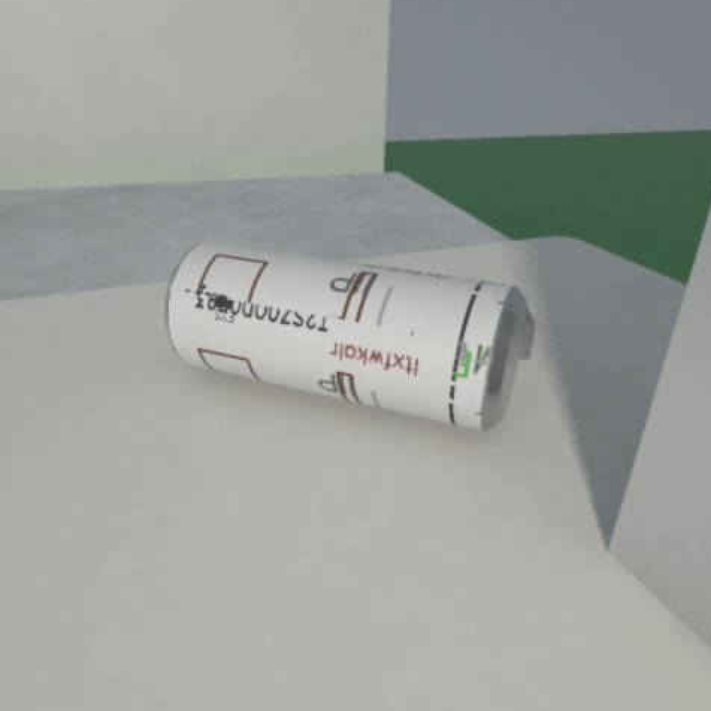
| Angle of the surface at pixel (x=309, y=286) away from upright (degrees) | 57 degrees |
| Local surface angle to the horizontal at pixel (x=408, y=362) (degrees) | 78 degrees |
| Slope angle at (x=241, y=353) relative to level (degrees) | 80 degrees |
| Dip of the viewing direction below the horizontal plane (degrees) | 27 degrees |
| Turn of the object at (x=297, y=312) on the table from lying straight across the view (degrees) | 22 degrees |
